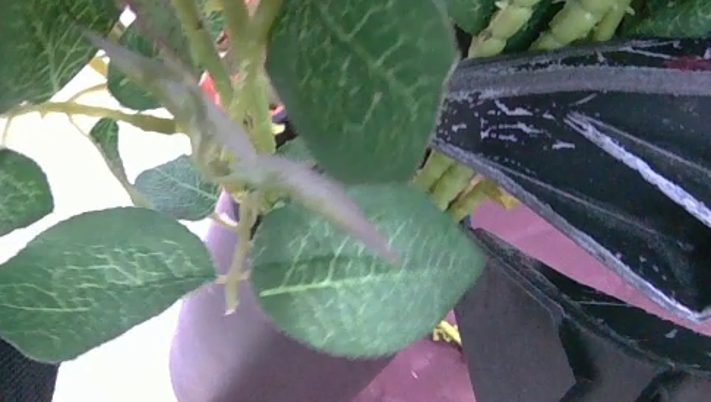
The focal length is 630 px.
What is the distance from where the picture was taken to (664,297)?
143 millimetres

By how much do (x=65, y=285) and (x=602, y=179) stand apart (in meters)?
0.109

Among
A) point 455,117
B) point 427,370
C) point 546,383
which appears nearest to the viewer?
point 546,383

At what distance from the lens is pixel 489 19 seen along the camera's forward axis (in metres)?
0.141

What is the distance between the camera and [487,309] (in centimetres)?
13.1

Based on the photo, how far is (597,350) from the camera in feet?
0.296

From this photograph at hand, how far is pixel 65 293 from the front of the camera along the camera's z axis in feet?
0.328

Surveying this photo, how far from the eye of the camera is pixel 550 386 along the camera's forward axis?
0.104m

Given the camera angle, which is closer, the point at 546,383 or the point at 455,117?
the point at 546,383

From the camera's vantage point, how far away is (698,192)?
13.0cm

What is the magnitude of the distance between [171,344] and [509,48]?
0.275 metres

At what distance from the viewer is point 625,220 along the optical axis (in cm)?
14.7

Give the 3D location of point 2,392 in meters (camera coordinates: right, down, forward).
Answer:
(-0.058, 0.032, 0.099)

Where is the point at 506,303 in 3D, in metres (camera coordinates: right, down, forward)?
(0.027, 0.018, 0.120)

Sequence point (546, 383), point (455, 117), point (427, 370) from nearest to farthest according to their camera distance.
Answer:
point (546, 383) < point (455, 117) < point (427, 370)

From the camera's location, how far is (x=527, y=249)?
17.74 inches

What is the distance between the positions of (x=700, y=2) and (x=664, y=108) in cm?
2.1

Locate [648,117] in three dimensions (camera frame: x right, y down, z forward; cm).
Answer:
(5.5, -1.6, 12.7)

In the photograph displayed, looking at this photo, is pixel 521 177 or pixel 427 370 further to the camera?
pixel 427 370

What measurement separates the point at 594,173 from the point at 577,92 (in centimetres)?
2.1

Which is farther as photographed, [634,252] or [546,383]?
[634,252]
